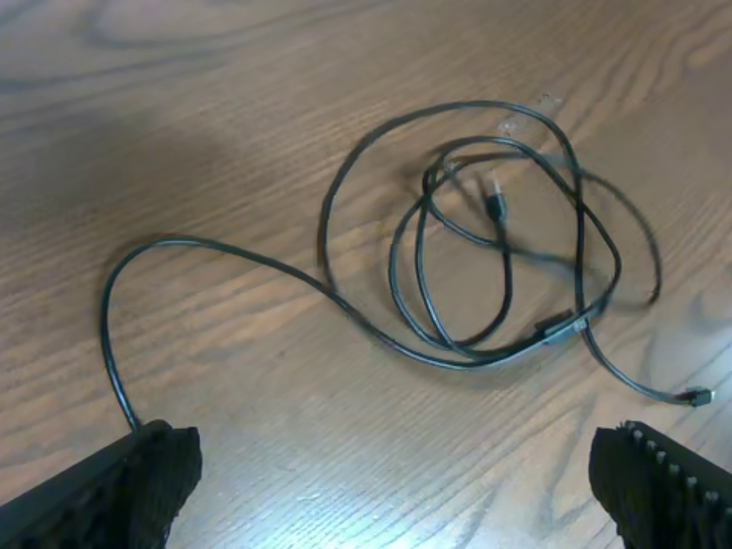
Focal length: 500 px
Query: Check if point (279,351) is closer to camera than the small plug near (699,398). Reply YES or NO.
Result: YES
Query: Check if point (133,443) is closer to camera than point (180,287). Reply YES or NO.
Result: YES
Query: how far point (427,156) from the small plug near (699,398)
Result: About 0.312 m
